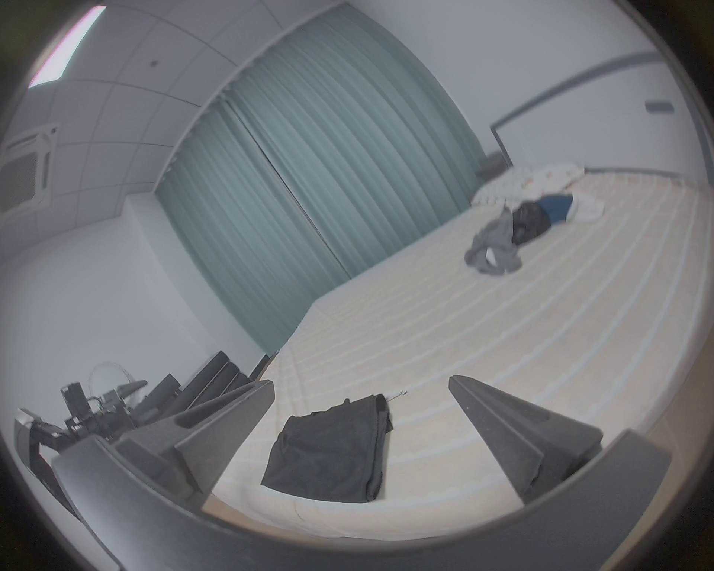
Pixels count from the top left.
The spot at (417, 321) vs the spot at (266, 128), which is nearer the lens?
A) the spot at (417, 321)
B) the spot at (266, 128)
A
The spot at (449, 187) vs the spot at (293, 442), which is nearer the lens?
A) the spot at (293, 442)
B) the spot at (449, 187)
A
The spot at (295, 145) vs the spot at (411, 348), which is nearer the lens?
A) the spot at (411, 348)
B) the spot at (295, 145)
A
If you stretched a string from the spot at (293, 442) straight to the spot at (266, 128), how long would it be?
A) 4.0 m
B) 7.1 m
C) 2.3 m
C
Now find how far the spot at (205, 307) is from the spot at (411, 348).
A) 1.7 m
B) 2.5 m
B
